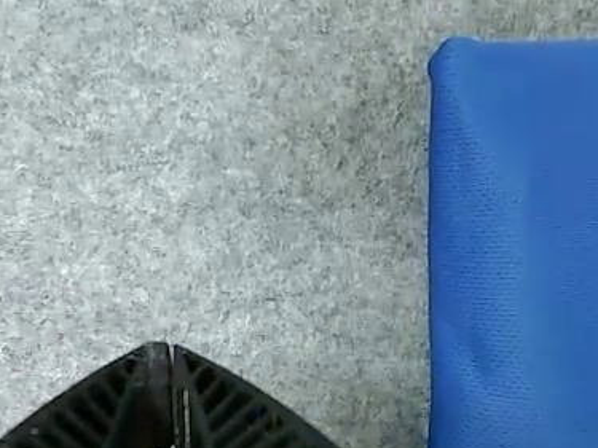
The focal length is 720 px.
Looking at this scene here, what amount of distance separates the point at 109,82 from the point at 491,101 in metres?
0.10

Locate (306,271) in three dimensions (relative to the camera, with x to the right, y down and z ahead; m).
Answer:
(0.002, 0.013, 0.199)

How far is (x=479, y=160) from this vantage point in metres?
0.19

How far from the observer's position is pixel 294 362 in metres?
0.20

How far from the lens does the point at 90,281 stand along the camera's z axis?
19.1 centimetres

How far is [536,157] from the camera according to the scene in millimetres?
191

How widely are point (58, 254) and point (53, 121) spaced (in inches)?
1.40

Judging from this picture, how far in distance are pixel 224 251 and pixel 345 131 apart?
0.151 feet

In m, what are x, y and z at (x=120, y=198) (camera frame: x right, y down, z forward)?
(-0.048, -0.007, 0.192)

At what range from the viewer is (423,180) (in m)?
0.20

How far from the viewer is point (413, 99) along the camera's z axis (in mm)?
203

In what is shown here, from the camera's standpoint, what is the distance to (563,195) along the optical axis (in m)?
0.19

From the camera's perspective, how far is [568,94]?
19.1 centimetres

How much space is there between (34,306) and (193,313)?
0.143 ft

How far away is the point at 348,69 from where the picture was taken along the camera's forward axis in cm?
19.9

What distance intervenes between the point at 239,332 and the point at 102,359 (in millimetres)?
38

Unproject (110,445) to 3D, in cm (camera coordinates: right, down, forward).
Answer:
(-2.7, 3.2, 10.0)

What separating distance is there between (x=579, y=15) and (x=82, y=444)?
173 millimetres
